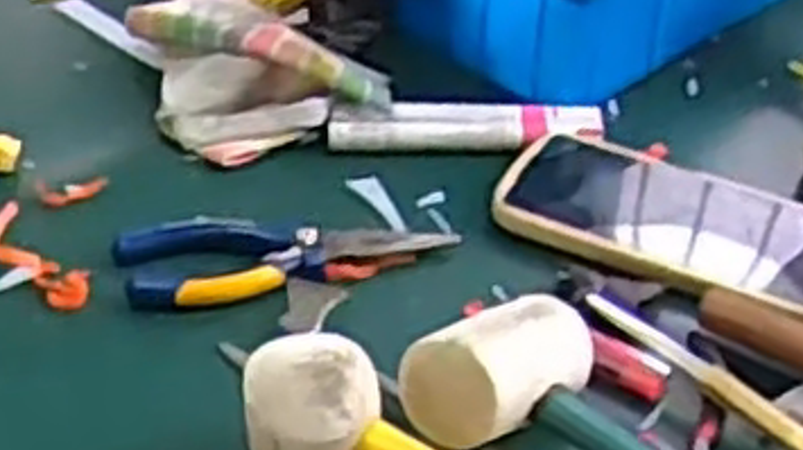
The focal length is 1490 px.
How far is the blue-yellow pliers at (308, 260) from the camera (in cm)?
68.8
